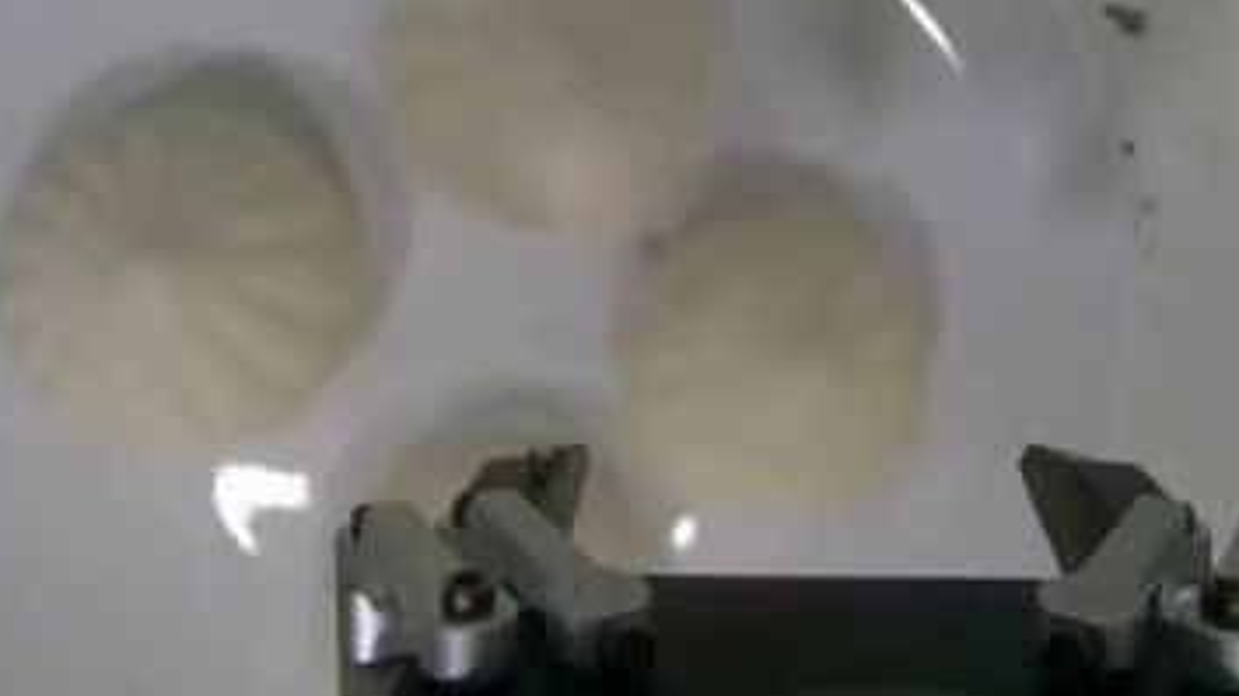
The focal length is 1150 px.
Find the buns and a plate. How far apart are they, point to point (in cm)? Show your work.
Buns: at (547, 47), depth ≈ 30.1 cm
Plate: at (8, 561), depth ≈ 26.9 cm
Gap in the image plane ≈ 17.5 cm
Depth gap = 30.1 − 26.9 = 3.2 cm
Straight-line distance = √(gap in the image plane² + depth gap²) = √(17.5² + 3.2²) = 17.8 cm
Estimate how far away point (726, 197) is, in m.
0.310
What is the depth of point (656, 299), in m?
0.306
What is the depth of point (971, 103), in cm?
31.9
